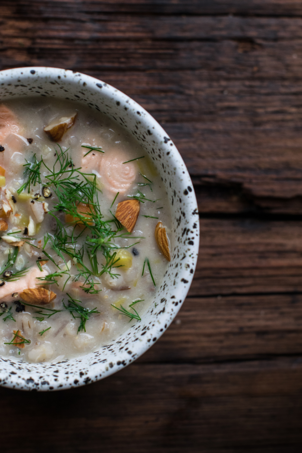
the toasted almond at (162, 240) length estimate ... 20 millimetres
the toasted almond at (162, 240) observed depth ... 264 millimetres
depth reading for the dill sprig at (42, 309) ... 258 millimetres
